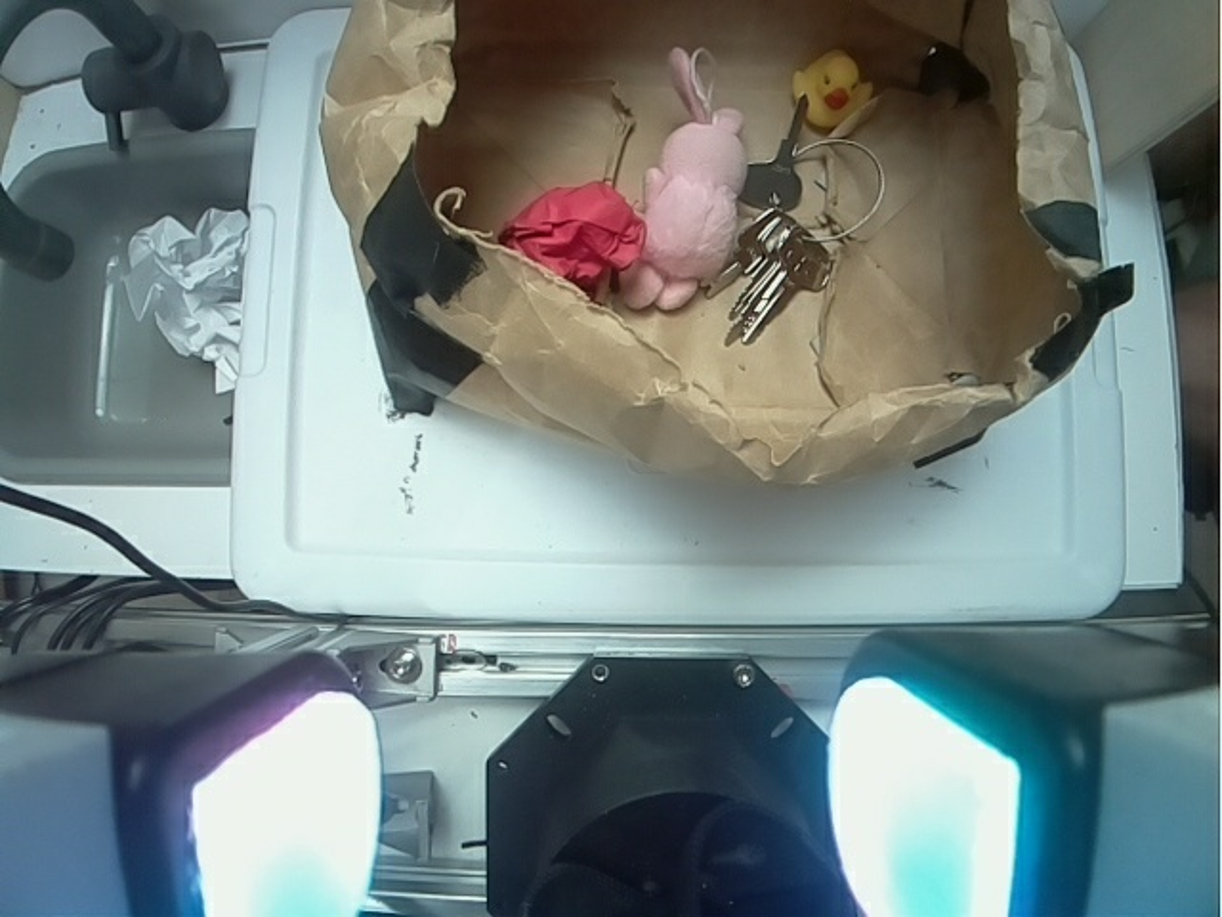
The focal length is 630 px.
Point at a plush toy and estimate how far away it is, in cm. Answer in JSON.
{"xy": [694, 186], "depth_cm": 25.6}
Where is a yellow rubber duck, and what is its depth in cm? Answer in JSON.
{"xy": [833, 86], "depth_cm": 27.0}
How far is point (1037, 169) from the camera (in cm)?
18.2
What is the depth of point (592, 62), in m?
0.295
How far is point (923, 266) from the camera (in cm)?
28.9
